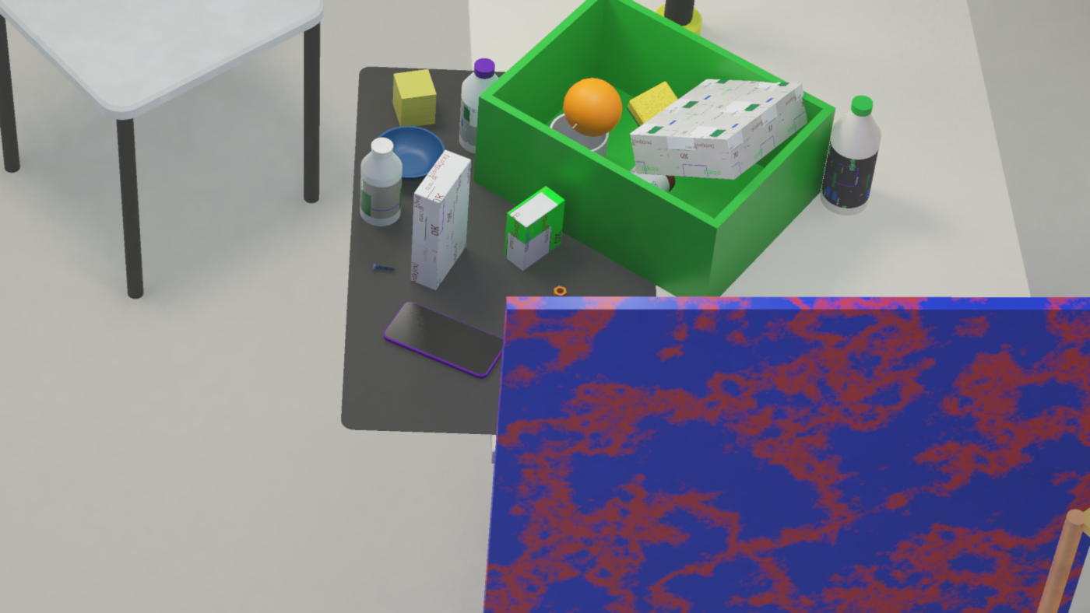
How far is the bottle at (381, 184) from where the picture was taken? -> I'd estimate 13.7 feet.
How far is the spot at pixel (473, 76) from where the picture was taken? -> I'd estimate 14.0 feet.
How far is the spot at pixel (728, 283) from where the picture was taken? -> I'd estimate 13.7 feet.
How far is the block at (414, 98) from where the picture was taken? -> I'd estimate 14.2 feet.
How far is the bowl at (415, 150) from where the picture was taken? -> I'd estimate 14.2 feet.
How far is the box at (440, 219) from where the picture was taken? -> I'd estimate 13.3 feet.
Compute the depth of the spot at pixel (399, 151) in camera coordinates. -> Approximately 14.2 feet.
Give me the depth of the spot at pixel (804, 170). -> Looks like 13.8 feet.
